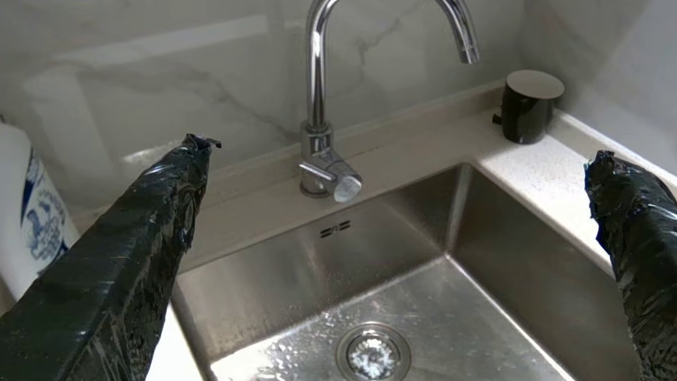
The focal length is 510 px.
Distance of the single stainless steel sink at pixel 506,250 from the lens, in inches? 31.2
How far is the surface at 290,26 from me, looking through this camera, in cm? 64.1
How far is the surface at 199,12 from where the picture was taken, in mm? 572
